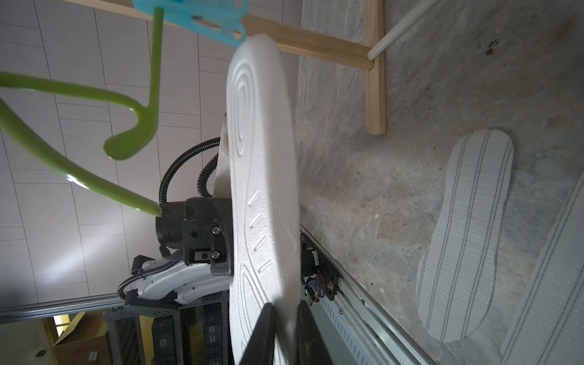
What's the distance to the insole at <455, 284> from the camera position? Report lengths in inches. Estimated at 8.9 in.
